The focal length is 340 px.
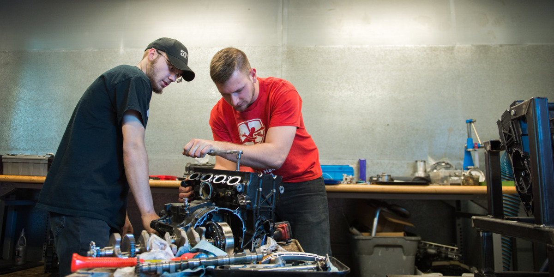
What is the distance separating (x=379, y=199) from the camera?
327 centimetres

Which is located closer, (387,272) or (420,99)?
(387,272)

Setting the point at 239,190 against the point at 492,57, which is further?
the point at 492,57

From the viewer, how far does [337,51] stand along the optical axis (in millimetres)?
3572

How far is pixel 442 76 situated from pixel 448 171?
108 centimetres

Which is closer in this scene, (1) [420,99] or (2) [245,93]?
(2) [245,93]

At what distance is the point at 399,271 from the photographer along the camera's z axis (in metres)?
2.85

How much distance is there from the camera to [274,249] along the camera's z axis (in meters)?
1.12

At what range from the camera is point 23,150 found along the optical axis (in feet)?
12.0

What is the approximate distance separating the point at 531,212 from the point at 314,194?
96 centimetres

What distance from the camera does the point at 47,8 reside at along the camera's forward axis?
12.7ft

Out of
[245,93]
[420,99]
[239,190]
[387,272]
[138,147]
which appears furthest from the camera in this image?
[420,99]

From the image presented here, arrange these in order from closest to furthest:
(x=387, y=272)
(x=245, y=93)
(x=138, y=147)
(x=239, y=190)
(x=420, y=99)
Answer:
(x=239, y=190)
(x=138, y=147)
(x=245, y=93)
(x=387, y=272)
(x=420, y=99)

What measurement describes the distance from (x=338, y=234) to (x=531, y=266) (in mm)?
1887

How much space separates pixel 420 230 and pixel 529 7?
2607 mm

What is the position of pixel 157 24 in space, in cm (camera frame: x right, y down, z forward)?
(-132, -126, 373)

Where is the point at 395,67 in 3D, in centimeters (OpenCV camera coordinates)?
(123, -74, 353)

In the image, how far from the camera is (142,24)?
147 inches

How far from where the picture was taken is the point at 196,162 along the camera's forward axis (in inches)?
130

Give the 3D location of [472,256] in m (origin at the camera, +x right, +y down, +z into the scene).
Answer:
(1.91, 1.15, 3.30)

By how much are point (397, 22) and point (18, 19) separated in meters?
4.24

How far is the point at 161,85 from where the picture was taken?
1775 mm

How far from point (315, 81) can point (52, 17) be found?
3.06 metres
